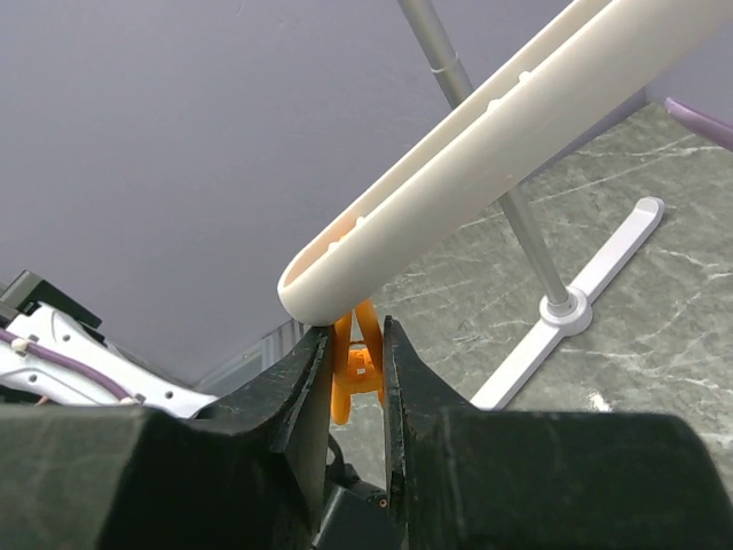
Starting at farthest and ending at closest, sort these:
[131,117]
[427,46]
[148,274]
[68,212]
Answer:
1. [148,274]
2. [68,212]
3. [131,117]
4. [427,46]

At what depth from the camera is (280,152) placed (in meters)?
0.670

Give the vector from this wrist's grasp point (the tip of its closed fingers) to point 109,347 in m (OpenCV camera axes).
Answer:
(-0.255, 0.055, 0.287)

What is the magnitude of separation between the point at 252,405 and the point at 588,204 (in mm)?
680

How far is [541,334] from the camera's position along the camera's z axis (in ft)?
1.790

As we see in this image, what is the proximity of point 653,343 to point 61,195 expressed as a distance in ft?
2.621

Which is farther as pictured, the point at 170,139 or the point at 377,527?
the point at 170,139

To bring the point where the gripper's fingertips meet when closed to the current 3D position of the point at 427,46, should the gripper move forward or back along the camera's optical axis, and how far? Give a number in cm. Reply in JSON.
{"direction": "forward", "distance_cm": 17.6}

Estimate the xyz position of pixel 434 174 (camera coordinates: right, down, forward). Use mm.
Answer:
(14, -23, 104)

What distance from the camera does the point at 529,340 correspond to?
0.548m

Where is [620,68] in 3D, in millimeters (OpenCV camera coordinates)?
(49, -41, 89)

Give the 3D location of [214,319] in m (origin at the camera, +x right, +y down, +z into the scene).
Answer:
(-0.299, 0.087, 0.838)

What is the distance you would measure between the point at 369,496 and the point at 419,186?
0.235 m

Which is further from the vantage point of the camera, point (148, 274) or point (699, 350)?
point (148, 274)

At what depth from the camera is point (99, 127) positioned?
60.3 cm

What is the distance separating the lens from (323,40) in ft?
1.939

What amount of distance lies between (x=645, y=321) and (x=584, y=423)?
21.97 inches

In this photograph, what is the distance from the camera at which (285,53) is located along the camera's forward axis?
592 mm

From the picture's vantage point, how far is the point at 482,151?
101 millimetres

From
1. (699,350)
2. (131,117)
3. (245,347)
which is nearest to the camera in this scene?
(699,350)

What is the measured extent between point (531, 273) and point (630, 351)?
17.6cm

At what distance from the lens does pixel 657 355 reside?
0.478m

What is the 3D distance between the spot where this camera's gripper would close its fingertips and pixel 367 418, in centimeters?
52.5

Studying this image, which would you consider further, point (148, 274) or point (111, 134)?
point (148, 274)

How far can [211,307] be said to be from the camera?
2.687 ft

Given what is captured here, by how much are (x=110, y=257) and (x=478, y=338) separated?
58.7 cm

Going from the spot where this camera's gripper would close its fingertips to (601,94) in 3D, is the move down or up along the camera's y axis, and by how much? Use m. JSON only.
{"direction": "up", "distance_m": 0.055}
